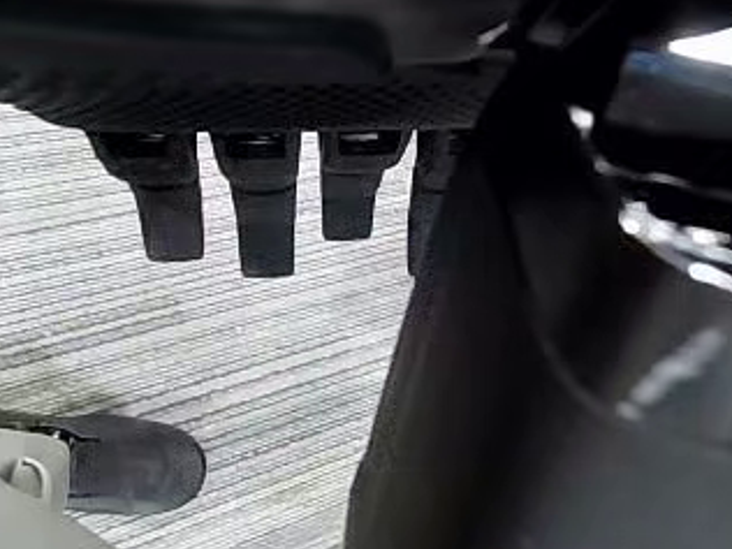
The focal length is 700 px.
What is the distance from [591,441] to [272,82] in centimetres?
4.6

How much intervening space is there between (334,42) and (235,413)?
56.6 centimetres

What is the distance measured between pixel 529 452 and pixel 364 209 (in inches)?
4.55

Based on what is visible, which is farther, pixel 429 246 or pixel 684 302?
pixel 429 246

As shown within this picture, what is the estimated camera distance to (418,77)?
0.083 metres

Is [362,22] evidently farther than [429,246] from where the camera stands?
No

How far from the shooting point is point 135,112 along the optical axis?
0.289 feet

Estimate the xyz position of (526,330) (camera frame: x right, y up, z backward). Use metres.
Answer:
(0.015, -0.005, -0.064)

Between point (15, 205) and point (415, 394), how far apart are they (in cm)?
53.1

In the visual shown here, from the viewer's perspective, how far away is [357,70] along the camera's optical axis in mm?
68

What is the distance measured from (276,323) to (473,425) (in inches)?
21.45

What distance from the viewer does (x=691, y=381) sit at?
0.196 feet

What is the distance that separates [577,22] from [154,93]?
0.049 m

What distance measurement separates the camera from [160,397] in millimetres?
578

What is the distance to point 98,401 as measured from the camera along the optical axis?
56.1 cm

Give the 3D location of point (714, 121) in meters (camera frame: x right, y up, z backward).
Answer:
(0.033, 0.015, -0.067)

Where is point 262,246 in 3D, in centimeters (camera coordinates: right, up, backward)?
(-3.0, 0.8, -20.1)

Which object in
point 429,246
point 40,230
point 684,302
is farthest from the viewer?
point 40,230

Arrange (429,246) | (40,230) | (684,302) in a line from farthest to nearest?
(40,230) > (429,246) > (684,302)

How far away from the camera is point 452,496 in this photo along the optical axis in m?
0.076

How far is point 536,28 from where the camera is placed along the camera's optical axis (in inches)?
2.59

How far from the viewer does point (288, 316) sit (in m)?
0.613

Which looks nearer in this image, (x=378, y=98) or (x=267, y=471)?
(x=378, y=98)
